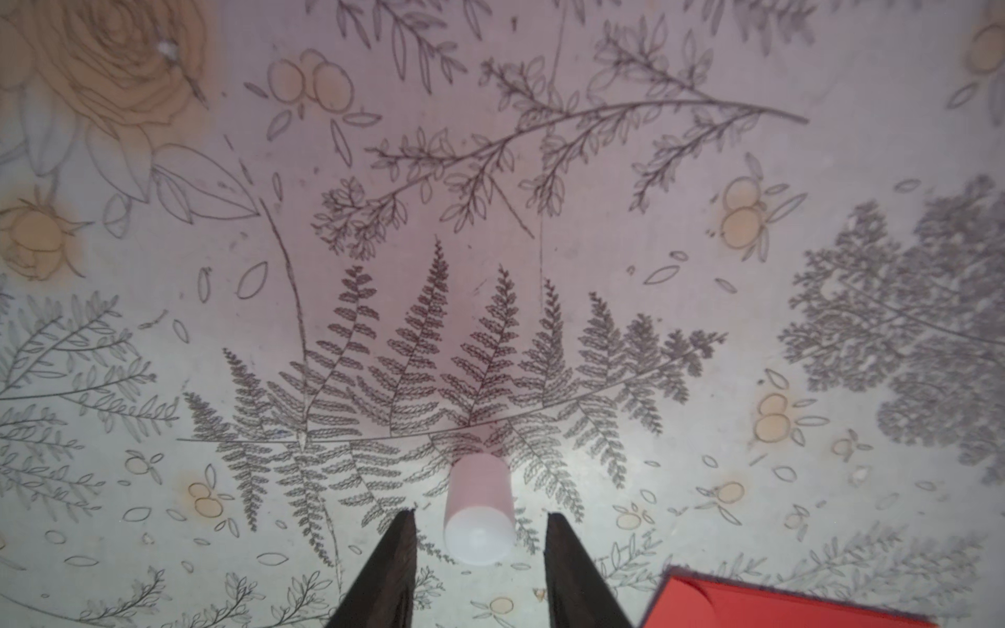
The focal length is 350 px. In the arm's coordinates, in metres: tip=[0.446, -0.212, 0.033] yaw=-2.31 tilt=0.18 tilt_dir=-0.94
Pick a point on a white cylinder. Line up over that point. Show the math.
White cylinder: at (479, 522)
Where the gripper would land: (490, 524)
Gap right in the picture ≈ -0.003 m
Gap up in the picture ≈ 0.002 m
Picture right, in the arm's axes = (cos(yaw), sin(yaw)) = (cos(-2.31), sin(-2.31)) = (-0.674, -0.739)
Picture up, in the arm's axes = (-sin(yaw), cos(yaw)) = (0.739, -0.674)
Move = gap right × picture right + gap up × picture up = -0.003 × (-0.674, -0.739) + 0.002 × (0.739, -0.674) = (0.004, 0.001) m
Target = tip + move = (0.446, -0.212) + (0.004, 0.001) = (0.450, -0.211) m
Length of the move = √(0.004² + 0.001²) = 0.004 m
Lined up before moving (within 0.02 m)? 0.004 < 0.02, so yes
